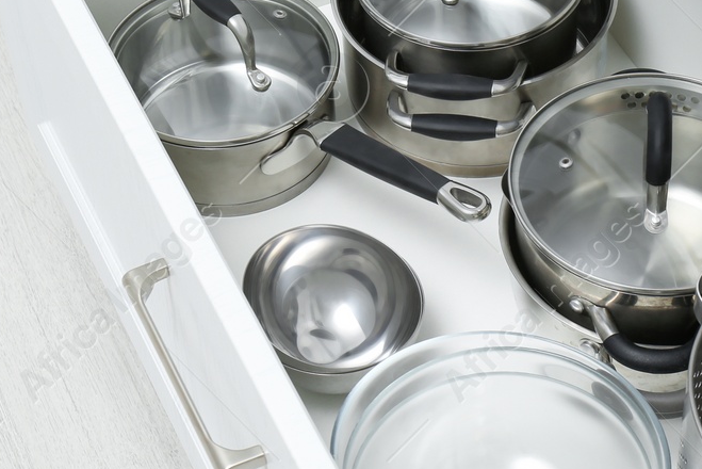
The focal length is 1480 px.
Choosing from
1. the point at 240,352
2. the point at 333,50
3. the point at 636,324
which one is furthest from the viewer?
the point at 333,50

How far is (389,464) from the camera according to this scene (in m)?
1.06

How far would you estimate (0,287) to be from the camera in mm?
1531

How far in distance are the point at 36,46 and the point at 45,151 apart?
190 mm

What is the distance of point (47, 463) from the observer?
1.39 metres

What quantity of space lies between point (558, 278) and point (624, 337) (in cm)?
7

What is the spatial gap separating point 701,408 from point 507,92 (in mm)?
324

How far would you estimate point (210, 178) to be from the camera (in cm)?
122

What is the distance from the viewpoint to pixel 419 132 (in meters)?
1.20

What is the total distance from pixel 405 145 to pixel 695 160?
242mm

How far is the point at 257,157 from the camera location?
1208 mm

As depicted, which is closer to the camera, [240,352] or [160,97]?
[240,352]

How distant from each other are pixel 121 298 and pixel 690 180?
0.48 m

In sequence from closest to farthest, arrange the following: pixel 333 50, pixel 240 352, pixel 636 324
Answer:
pixel 240 352
pixel 636 324
pixel 333 50

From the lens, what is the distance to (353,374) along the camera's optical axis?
1.12 m

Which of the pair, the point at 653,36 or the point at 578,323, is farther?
the point at 653,36

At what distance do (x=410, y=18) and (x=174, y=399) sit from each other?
400 mm

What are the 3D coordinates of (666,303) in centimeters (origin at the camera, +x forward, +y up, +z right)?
(104, -5, 23)

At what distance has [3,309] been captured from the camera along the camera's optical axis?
151cm

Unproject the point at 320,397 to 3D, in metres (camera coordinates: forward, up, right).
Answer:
(1.16, -0.13, -0.02)

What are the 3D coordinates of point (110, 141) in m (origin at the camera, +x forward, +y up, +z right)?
(1.03, 0.06, -0.16)

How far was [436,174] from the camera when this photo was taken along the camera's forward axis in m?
1.15

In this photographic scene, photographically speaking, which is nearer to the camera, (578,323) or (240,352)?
(240,352)
